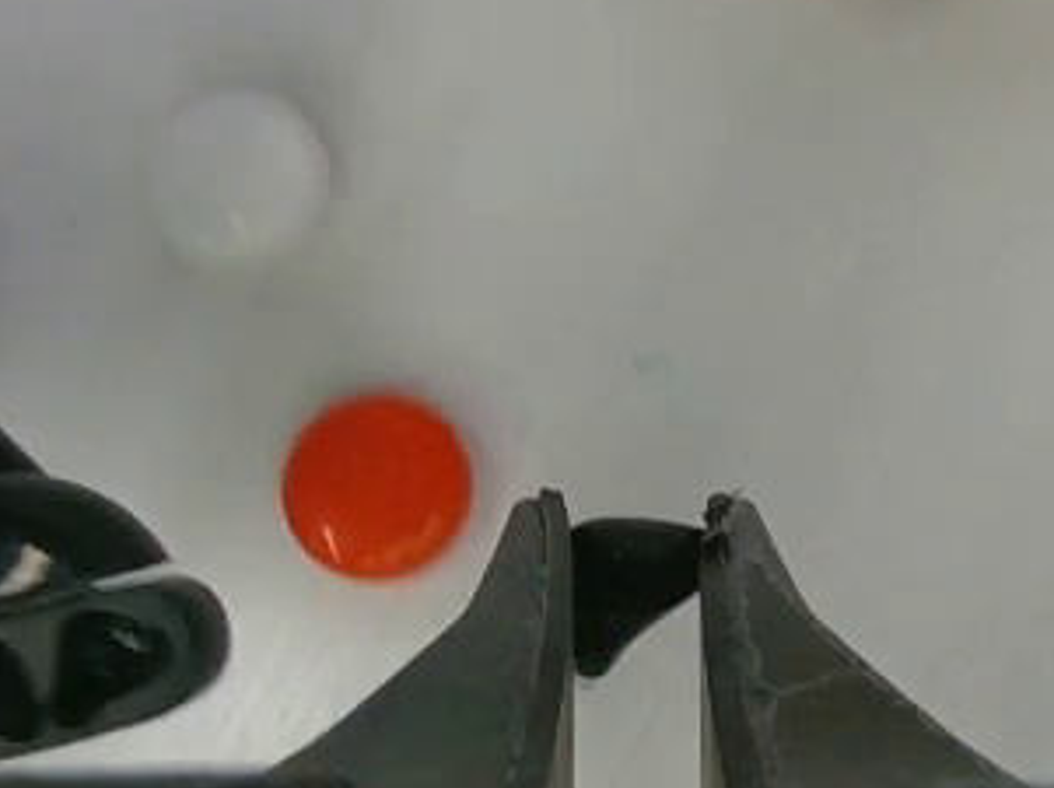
Hey, how wide's the red disc? Reply in plain English. Answer: Close to 4.6 cm.
How far into the scene is the red disc, counting from the camera? Reply in plain English. Answer: It's 34.5 cm away.
